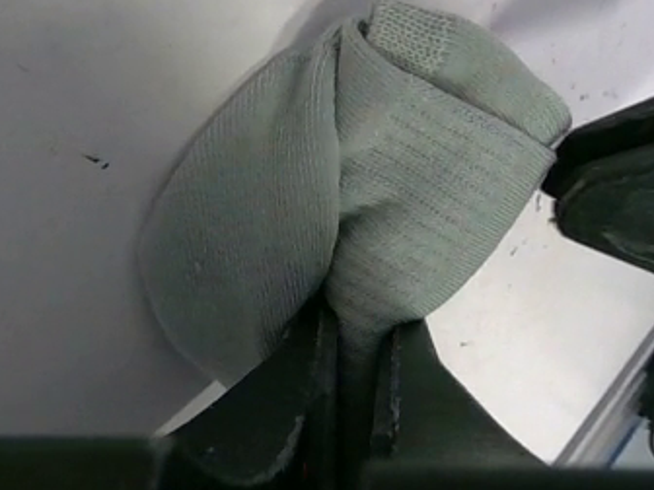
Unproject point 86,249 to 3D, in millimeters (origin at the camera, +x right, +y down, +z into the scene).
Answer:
(-34, 1, 113)

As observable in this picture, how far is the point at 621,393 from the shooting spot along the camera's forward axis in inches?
15.61

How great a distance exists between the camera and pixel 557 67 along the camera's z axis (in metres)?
0.195

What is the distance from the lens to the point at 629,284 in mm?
330

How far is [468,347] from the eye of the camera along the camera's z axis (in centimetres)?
22.7

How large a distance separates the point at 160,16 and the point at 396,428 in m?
0.063

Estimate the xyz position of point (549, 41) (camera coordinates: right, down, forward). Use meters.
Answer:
(0.056, -0.052, 0.187)

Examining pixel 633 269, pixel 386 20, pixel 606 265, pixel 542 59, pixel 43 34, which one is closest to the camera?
pixel 43 34

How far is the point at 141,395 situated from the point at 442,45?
0.253 ft

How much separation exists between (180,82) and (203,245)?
0.083 ft

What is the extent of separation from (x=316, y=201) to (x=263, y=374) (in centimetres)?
3.2

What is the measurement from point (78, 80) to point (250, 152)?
28mm

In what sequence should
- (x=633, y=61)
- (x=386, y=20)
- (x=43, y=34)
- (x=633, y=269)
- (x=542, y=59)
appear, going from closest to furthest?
1. (x=43, y=34)
2. (x=386, y=20)
3. (x=542, y=59)
4. (x=633, y=61)
5. (x=633, y=269)

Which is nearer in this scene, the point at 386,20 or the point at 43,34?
the point at 43,34

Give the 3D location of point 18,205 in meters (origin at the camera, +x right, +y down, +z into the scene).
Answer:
(-0.040, -0.005, 0.102)

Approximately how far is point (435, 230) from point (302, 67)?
34 mm

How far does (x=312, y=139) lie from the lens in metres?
0.119

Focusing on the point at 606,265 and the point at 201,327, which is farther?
the point at 606,265

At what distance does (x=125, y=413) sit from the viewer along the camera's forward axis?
0.133m

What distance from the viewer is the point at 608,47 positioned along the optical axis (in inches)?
8.40

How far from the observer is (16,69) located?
0.094m

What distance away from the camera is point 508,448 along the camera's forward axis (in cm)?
7.8

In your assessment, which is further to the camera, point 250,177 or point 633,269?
point 633,269
